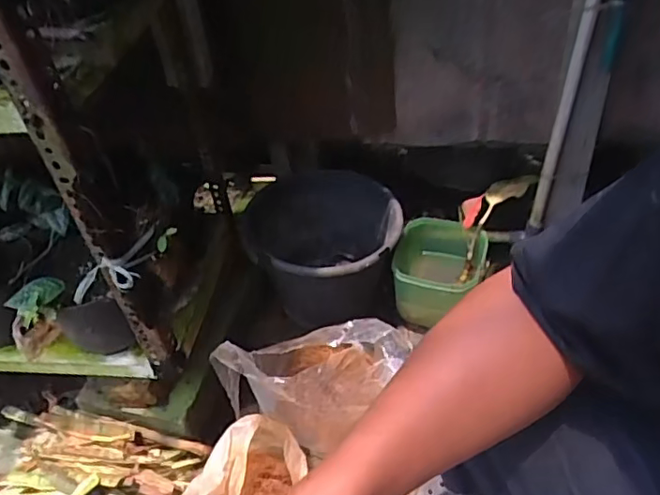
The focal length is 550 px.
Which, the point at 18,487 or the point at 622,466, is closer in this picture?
the point at 622,466

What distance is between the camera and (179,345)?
87.0cm

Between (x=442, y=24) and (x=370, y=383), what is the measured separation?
599 mm

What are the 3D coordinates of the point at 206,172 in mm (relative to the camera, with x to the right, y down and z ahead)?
(-267, -163, 1194)

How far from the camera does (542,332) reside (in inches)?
14.23

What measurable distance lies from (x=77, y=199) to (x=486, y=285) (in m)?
0.43

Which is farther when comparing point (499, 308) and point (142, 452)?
point (142, 452)

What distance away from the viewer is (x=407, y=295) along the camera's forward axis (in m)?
1.03

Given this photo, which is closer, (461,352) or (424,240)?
(461,352)

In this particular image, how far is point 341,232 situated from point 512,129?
37.6 centimetres

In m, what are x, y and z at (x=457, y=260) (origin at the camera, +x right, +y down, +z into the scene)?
(0.244, 0.024, 1.059)

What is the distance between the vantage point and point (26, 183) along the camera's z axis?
2.897ft

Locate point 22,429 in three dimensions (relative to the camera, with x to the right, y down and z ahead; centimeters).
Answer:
(-54.4, 32.3, 97.8)

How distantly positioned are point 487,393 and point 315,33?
0.96 metres

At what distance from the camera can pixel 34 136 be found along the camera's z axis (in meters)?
0.57

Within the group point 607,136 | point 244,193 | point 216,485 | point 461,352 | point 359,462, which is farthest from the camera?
point 244,193

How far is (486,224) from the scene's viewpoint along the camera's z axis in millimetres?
1057

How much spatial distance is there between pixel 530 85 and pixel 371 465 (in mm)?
849

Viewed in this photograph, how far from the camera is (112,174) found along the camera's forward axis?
631 mm

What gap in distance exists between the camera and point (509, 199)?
1.03 m

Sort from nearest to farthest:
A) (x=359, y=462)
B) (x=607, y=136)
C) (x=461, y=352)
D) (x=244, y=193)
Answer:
(x=359, y=462)
(x=461, y=352)
(x=607, y=136)
(x=244, y=193)

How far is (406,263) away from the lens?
1.07 metres

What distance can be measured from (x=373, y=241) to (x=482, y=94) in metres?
0.34
